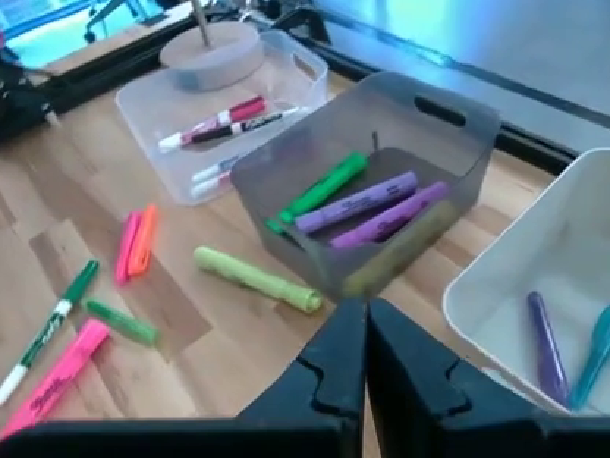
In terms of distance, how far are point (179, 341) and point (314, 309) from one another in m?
0.110

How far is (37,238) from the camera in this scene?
49.1cm

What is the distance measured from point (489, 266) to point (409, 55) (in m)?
2.403

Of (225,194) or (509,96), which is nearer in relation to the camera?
(225,194)

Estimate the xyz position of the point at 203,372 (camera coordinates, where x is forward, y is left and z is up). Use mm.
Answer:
(355, 75, -107)

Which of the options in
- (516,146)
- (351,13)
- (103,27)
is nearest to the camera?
(516,146)

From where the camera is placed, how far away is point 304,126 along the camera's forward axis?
16.47 inches

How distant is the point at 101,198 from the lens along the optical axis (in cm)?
51.7

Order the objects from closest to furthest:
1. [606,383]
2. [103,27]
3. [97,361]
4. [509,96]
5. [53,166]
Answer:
[606,383] → [97,361] → [53,166] → [509,96] → [103,27]

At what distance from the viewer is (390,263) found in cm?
36.2

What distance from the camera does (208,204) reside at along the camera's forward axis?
48.3 centimetres

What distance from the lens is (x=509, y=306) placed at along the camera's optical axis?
34.4 centimetres

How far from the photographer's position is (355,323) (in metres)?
0.089

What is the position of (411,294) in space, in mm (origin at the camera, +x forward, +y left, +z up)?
(370, -84, -51)

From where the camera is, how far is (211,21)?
747mm

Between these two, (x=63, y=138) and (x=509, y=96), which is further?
(x=509, y=96)

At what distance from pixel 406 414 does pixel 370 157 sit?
0.435 meters

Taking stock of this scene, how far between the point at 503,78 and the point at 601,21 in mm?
750

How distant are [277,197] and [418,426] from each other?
0.383 meters

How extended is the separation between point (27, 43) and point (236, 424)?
3.911 metres

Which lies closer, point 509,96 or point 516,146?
point 516,146

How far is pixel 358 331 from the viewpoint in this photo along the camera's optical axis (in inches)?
3.32

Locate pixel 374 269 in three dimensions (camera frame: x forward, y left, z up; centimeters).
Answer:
(35.0, -5.2, -3.0)
